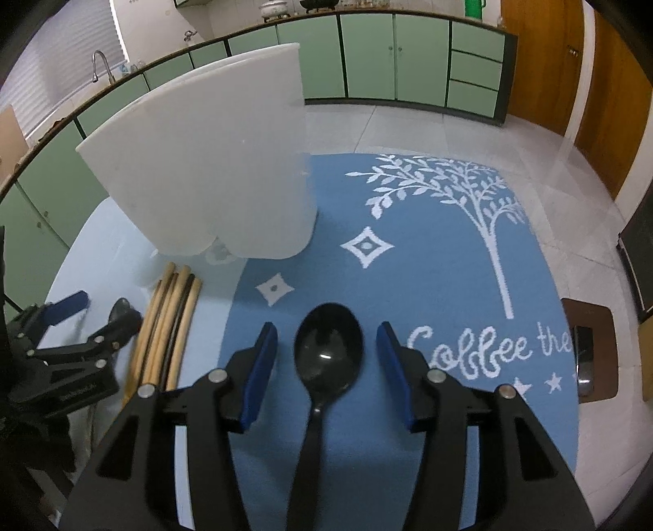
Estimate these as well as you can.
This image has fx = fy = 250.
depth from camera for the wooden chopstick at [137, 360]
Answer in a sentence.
The range from the camera to the wooden chopstick at [137, 360] is 12.6 centimeters.
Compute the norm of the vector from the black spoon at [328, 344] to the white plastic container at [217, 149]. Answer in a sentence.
A string stretched from the black spoon at [328, 344] to the white plastic container at [217, 149] would measure 10.1 centimeters.
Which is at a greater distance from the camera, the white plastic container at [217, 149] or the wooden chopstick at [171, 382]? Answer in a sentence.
Of the white plastic container at [217, 149] and the wooden chopstick at [171, 382], the more remote from the camera is the wooden chopstick.
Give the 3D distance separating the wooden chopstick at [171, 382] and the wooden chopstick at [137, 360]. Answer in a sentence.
Taking depth into account, the wooden chopstick at [171, 382] and the wooden chopstick at [137, 360] are 3.8 centimeters apart.
